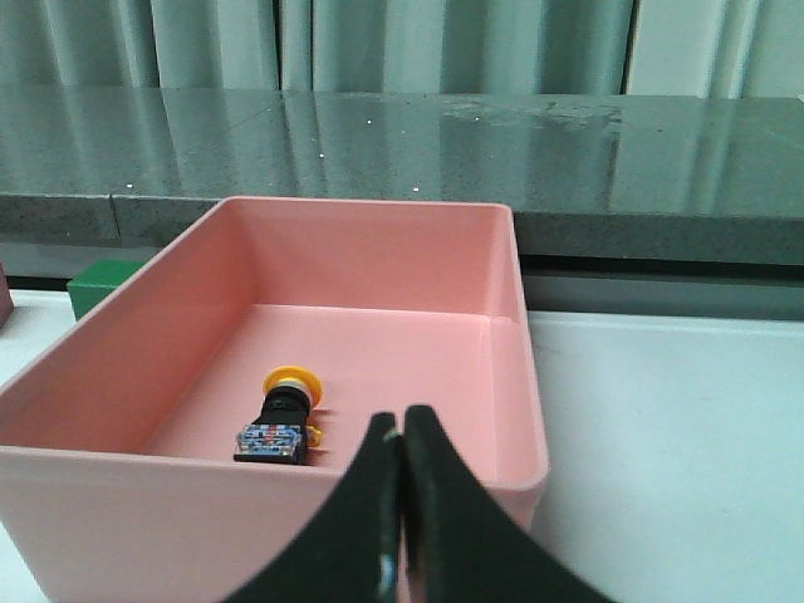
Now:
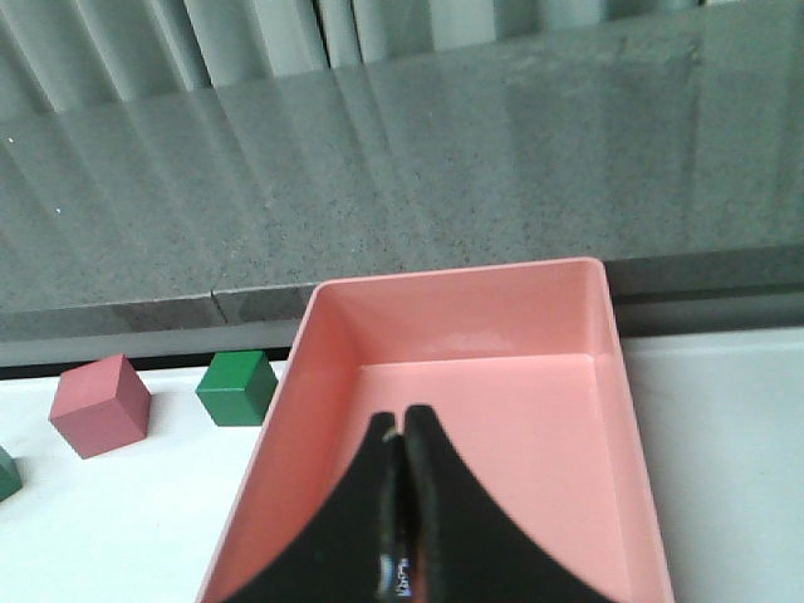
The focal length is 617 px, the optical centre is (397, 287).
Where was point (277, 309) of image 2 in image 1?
[177, 227]
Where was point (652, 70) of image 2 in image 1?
[574, 121]
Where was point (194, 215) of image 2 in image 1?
[110, 150]
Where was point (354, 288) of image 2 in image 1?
[263, 205]
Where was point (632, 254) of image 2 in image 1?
[539, 209]
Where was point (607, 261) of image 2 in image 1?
[516, 212]
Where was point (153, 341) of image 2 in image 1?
[32, 252]
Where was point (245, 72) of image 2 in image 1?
[196, 81]
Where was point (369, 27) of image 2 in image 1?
[325, 59]
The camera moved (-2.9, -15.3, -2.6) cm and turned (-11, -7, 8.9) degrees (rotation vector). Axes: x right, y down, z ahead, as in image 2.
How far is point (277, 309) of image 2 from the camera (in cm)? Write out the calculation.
Same point in image 1: (177, 227)
Lens distortion: small
With the camera's turn undone = (177, 227) rotated by (11, 7, -8.9) degrees = (237, 138)
Disparity in y = 138 - 309 = -171 px
Pixels from centre = 138 - 287 = -149 px
Depth = (focal length * move down - pixels from centre * move ahead) / disparity = (617 * (-15.3) - (-149) * (-2.6)) / (-171) = (-9440.1 - 387.4) / (-171) = -9827.5 / (-171) = 57.5 cm
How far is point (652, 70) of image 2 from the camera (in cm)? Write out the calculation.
Same point in image 1: (574, 121)
Lens distortion: small
With the camera's turn undone = (574, 121) rotated by (11, 7, -8.9) degrees = (635, -61)
Disparity in y = -61 - 70 = -131 px
Pixels from centre = -61 - 287 = -348 px
Depth = (focal length * move down - pixels from centre * move ahead) / disparity = (617 * (-15.3) - (-348) * (-2.6)) / (-131) = (-9440.1 - 904.8) / (-131) = -10344.9 / (-131) = 79.0 cm
